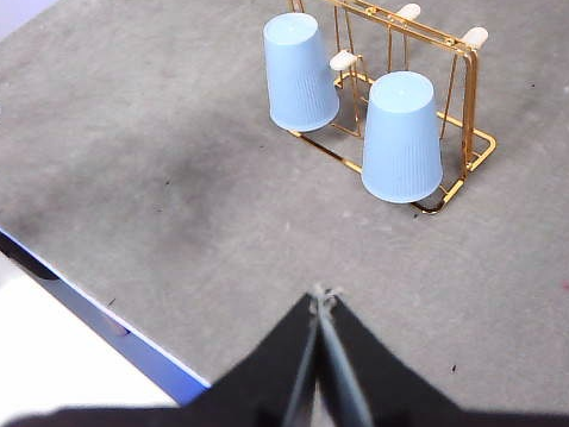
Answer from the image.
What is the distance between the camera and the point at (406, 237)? 21.4 inches
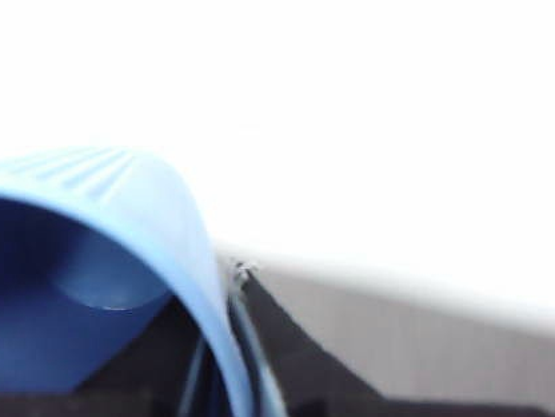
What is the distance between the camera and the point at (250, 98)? 30.6 inches
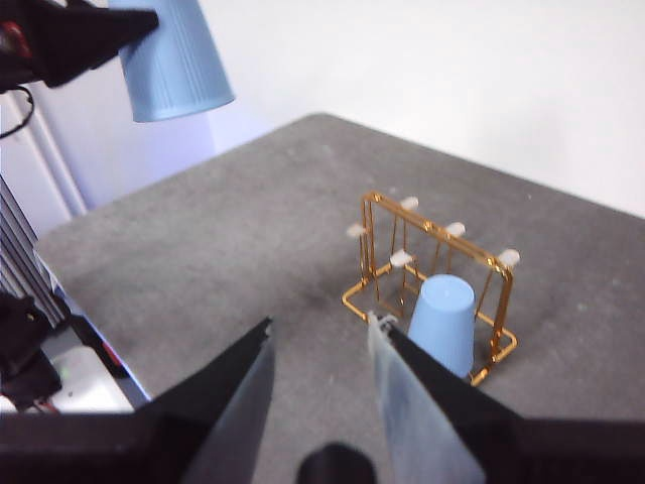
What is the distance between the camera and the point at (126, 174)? 58.6 inches
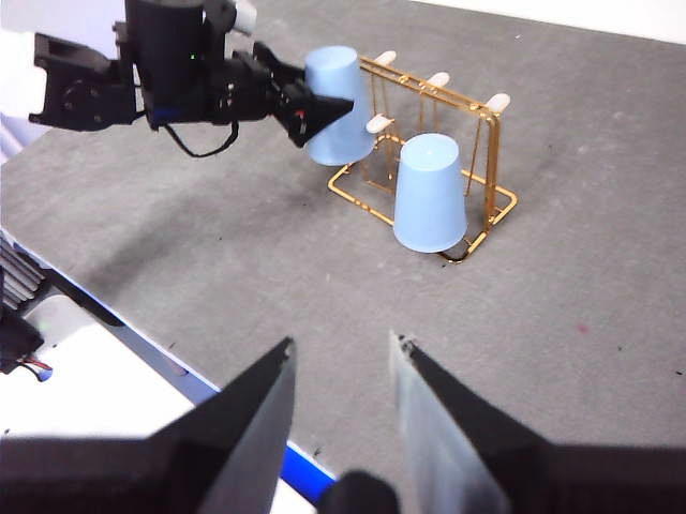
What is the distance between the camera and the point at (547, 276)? 20.9 inches
